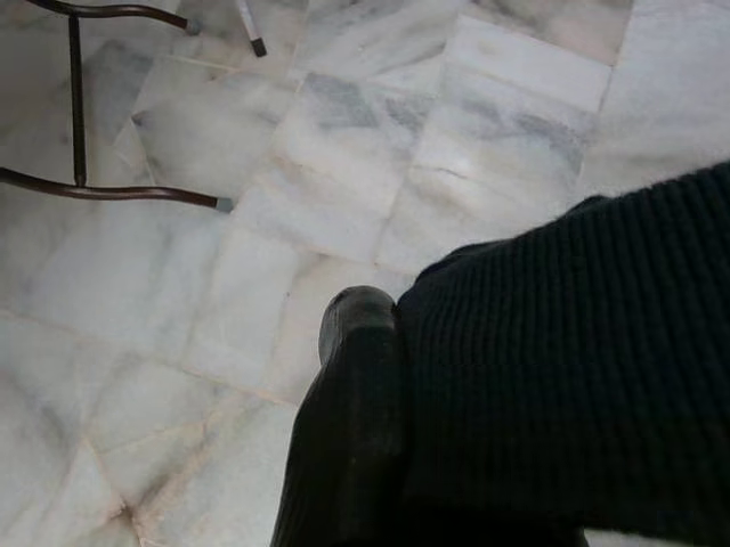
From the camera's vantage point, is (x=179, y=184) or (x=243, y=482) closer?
(x=243, y=482)

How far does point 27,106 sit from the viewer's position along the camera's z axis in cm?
92.3

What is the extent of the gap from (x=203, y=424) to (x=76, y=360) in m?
0.252

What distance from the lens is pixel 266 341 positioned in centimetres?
72.4

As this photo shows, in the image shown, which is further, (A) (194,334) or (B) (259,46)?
(B) (259,46)

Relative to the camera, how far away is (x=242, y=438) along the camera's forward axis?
689 mm

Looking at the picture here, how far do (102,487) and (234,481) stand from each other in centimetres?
20.3

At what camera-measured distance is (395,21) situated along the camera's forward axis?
0.891 meters

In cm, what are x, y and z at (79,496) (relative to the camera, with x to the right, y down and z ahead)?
(-43.4, 33.2, 68.2)

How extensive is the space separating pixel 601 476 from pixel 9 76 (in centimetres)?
127.0

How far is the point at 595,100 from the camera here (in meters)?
0.787

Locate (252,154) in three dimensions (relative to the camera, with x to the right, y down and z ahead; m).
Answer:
(-0.211, -0.214, 0.824)

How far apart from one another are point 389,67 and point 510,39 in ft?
0.752

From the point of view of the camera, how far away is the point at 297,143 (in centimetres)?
82.0

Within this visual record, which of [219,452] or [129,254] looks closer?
[219,452]

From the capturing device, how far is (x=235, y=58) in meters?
0.901

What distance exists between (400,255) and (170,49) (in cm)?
65.2

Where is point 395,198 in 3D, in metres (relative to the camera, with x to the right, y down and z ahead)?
(0.041, -0.124, 0.767)

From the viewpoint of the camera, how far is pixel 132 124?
0.874m

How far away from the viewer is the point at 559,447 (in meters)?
0.067

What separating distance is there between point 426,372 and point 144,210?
873 millimetres
